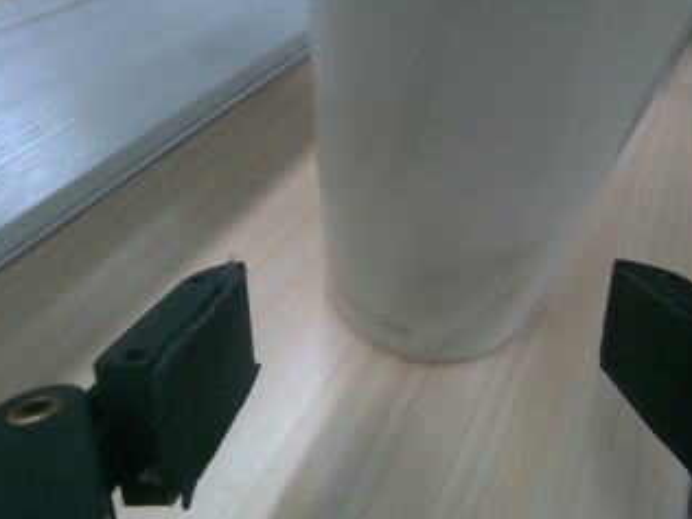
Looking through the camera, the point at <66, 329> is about 16.1 centimetres away.
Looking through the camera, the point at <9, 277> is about 17.2 centimetres away.
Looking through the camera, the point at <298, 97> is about 25.1 centimetres away.
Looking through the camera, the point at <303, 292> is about 17.2 centimetres away.
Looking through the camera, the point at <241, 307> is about 9.3 centimetres away.
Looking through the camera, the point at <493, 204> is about 10.3 centimetres away.
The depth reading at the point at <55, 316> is 16.4 centimetres.
